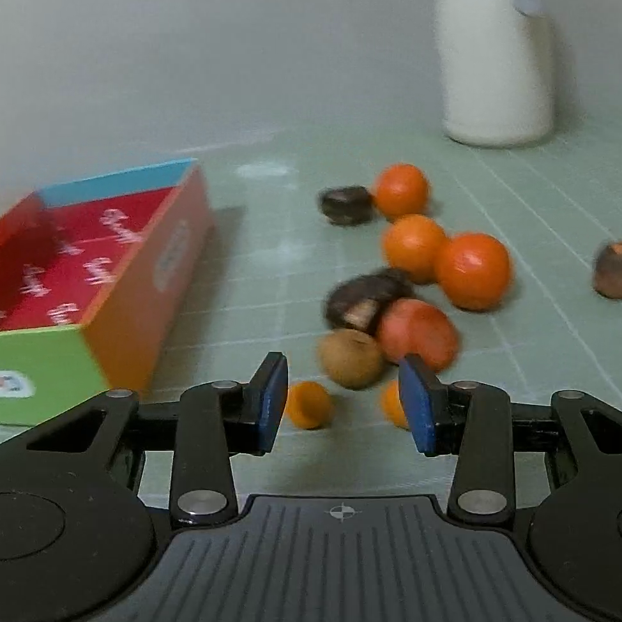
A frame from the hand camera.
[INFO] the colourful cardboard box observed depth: 28.6cm
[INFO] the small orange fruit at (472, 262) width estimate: 4.0cm
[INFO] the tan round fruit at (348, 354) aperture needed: 2.5cm
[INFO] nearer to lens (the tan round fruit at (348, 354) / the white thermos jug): the tan round fruit
